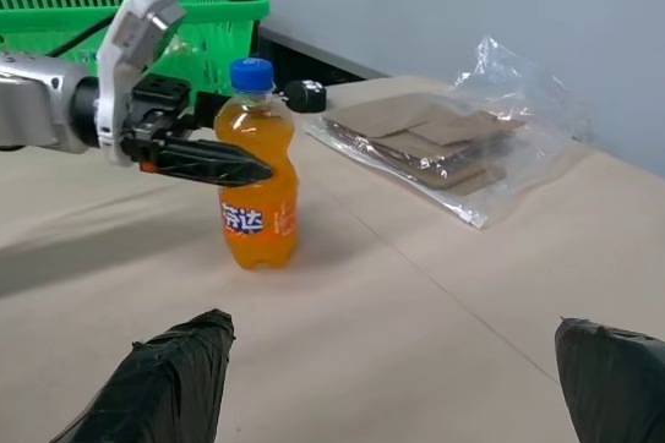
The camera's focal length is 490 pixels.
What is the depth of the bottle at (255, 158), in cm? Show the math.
True size ≈ 14.3 cm
Endpoints: (249, 58), (263, 263)
Size in pixels = sqrt((263 - 249)^2 + (263 - 58)^2) = 205 px
Depth = focal length * true size / size in pixels = 490 * 14.3 / 205 = 34.2 cm
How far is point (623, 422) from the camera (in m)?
0.075
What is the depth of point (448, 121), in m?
0.557
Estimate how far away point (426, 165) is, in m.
0.487
